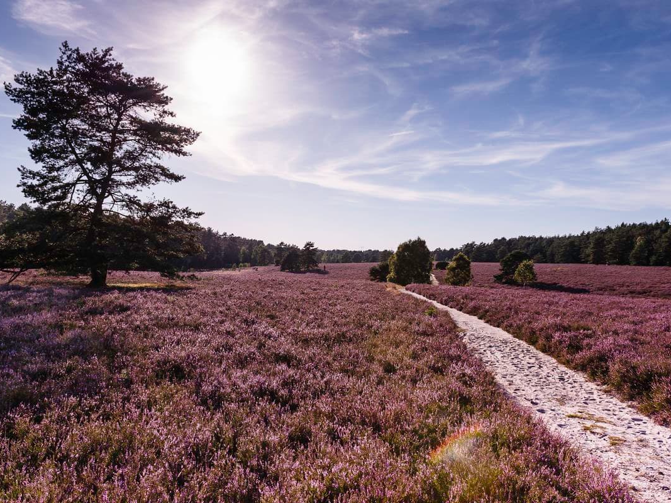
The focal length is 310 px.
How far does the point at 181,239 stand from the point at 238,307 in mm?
9965

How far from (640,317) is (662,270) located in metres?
54.2

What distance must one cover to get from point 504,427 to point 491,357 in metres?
5.68

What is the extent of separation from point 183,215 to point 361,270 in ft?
201

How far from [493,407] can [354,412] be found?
8.06ft

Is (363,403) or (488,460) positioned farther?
(363,403)

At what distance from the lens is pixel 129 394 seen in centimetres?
482

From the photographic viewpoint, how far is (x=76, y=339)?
7.02 m

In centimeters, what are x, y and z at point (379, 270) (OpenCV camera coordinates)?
(841, 377, 5921)

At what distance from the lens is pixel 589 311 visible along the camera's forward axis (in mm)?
14987

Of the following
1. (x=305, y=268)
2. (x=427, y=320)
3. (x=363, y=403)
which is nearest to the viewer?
(x=363, y=403)

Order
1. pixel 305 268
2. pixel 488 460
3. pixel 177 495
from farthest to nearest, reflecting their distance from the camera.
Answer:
pixel 305 268 → pixel 488 460 → pixel 177 495

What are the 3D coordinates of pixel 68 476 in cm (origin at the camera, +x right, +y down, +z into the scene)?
(-259, 219, 298)

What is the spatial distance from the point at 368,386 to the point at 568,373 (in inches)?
246

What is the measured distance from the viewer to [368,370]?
22.4 ft

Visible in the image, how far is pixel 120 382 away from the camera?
17.1 ft

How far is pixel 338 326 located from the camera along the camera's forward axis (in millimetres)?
10918

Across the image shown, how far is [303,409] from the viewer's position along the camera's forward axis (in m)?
4.82

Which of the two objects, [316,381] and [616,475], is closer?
[616,475]

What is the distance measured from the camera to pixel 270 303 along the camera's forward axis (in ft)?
49.1

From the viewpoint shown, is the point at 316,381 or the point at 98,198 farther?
the point at 98,198

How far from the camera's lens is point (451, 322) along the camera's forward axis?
44.5ft

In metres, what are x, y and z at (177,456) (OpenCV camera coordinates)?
(-1.77, 2.30, 3.45)
